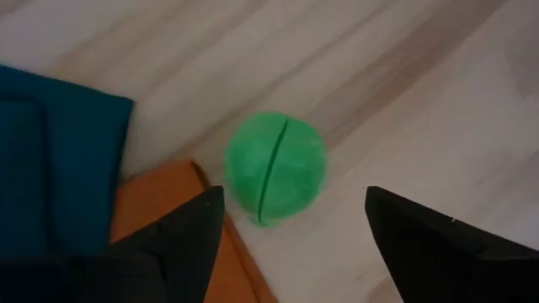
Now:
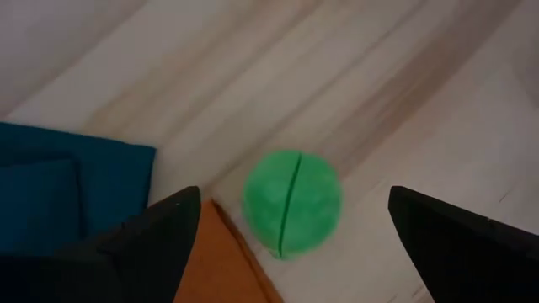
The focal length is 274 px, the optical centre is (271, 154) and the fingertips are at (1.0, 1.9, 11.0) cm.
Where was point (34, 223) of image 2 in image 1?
out of view
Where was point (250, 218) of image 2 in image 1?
[231, 181]
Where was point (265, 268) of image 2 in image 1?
[243, 234]
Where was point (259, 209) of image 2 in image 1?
[242, 170]
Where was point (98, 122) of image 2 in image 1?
[68, 65]
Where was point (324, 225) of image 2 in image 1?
[307, 193]
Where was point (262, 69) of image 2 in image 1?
[253, 28]
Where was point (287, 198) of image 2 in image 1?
[272, 161]
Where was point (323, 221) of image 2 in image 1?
[306, 188]
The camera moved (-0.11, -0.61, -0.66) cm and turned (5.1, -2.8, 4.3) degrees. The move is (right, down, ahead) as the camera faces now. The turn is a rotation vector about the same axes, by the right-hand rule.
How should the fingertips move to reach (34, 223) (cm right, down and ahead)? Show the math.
Same point in image 1: out of view, so can't triangulate
Depth ≈ 12.6 cm
Right of the camera = (x − centre x) × depth ÷ focal length = (34 − 271) × 12.6 ÷ 274 = -10.9 cm
Down from the camera = (y − centre y) × depth ÷ focal length = (223 − 154) × 12.6 ÷ 274 = 3.2 cm
Offset = (right, down, depth) − fingertips = (-10.9, 3.2, 12.6) − (1.0, 1.9, 11.0) = (-11.9, 1.3, 1.6) cm
Would the fingertips close on that exact spot? no
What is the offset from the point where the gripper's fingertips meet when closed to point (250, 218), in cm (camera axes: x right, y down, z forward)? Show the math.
Same point in image 1: (231, 181)
Lens distortion: small
With the camera's turn undone = (231, 181) rotated by (-5.1, 2.8, -4.3) degrees = (247, 208)
Disparity in y = 208 − 218 = -10 px
Pixels from centre = 208 − 154 = 54 px
Depth = (focal length × move down − pixels from centre × move ahead) ÷ disparity = (274 × (-0.61) − 54 × (-0.66)) ÷ (-10) = (-167.14 − (-35.64)) ÷ (-10) = -131.5 ÷ (-10) = 13.2 cm
Right of the camera = (x − centre x) × depth ÷ focal length = (250 − 271) × 13.2 ÷ 274 = -1.0 cm
Down from the camera = (y − centre y) × depth ÷ focal length = (218 − 154) × 13.2 ÷ 274 = 3.1 cm
Offset = (right, down, depth) − fingertips = (-1.0, 3.1, 13.2) − (1.0, 1.9, 11.0) = (-2.0, 1.2, 2.2) cm
Would the fingertips close on that exact spot? no
